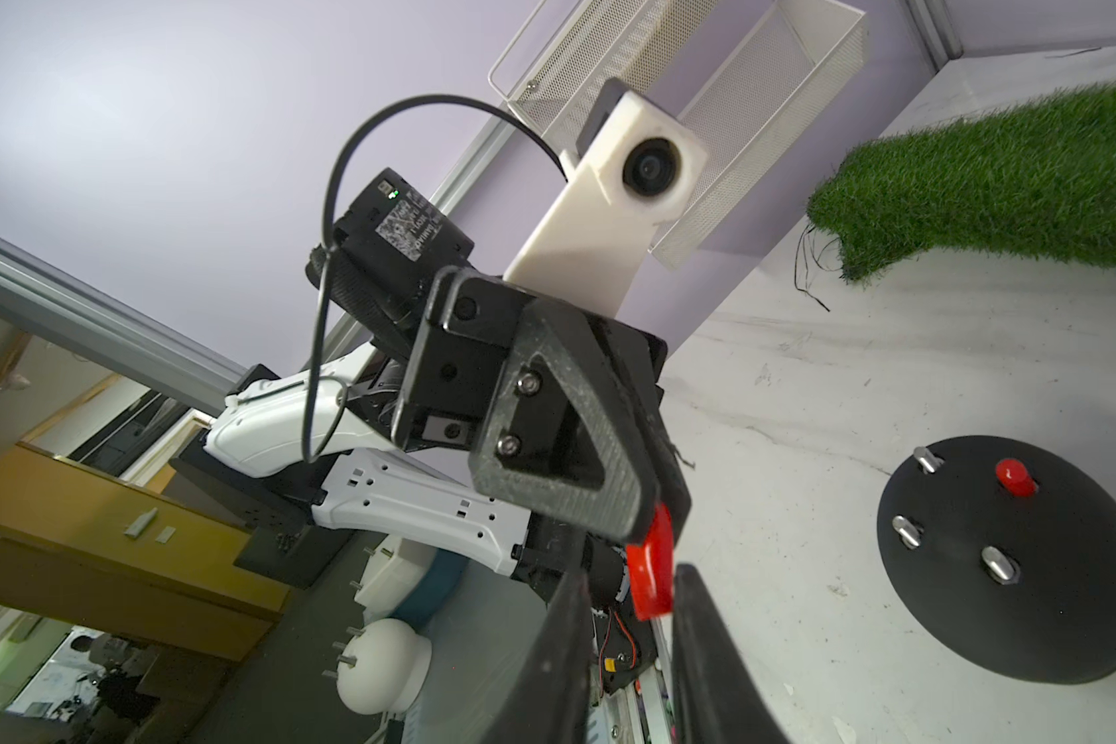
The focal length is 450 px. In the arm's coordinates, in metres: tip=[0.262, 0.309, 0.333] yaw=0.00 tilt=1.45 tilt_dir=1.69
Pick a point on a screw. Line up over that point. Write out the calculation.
Screw: at (506, 447)
Where the gripper would land: below the image
Gap right in the image: about -0.044 m
Gap up in the image: about 0.054 m
Image right, in the arm's axes = (cos(yaw), sin(yaw)) = (cos(0.00), sin(0.00)) = (1.000, 0.000)
Image up, in the arm's axes = (-sin(yaw), cos(yaw)) = (0.000, 1.000)
Move = gap right * image right + gap up * image up = -0.044 * (1.000, 0.000) + 0.054 * (0.000, 1.000) = (-0.044, 0.054) m
New position = tip + move = (0.262, 0.309) + (-0.044, 0.054) = (0.218, 0.363) m
Length of the move = sqrt((-0.044)^2 + 0.054^2) = 0.070 m
Lined up before the move (within 0.02 m)? 0.070 >= 0.02, so no
